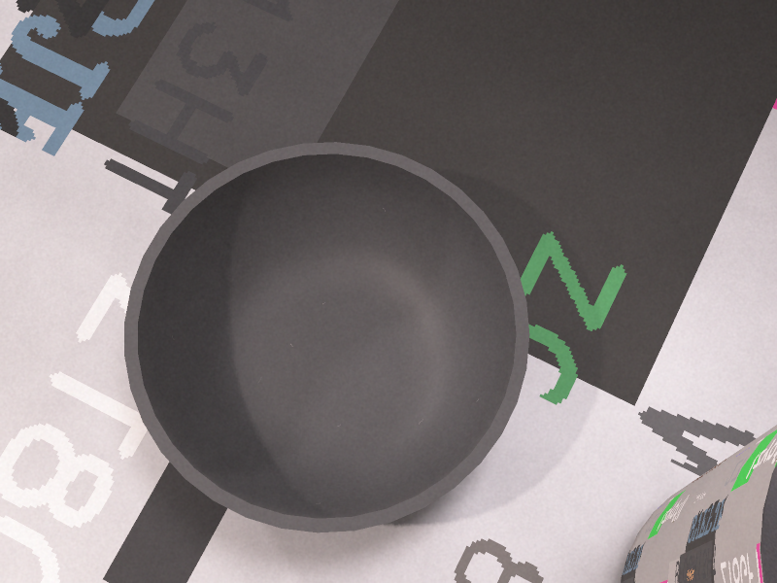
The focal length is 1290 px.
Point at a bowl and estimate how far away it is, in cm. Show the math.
Location: (326, 337)
Endpoints: (124, 337), (528, 337)
Apparent size = 528 - 124 = 404 px
Real size ≈ 9.0 cm
Depth = focal length · real size / apparent size = 1290 · 9.0 / 404 = 28.7 cm
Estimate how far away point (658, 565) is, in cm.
25.8
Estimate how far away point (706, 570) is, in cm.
21.8
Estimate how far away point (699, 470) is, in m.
0.31
